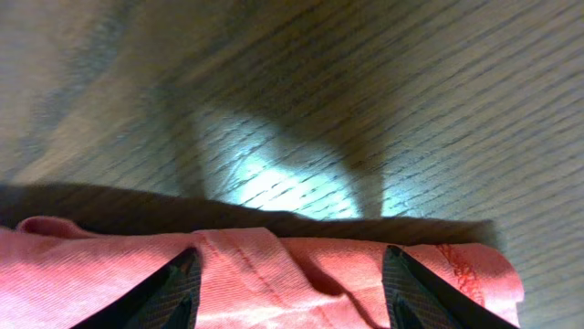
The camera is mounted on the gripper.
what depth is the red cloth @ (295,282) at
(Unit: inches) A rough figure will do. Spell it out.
Four inches.
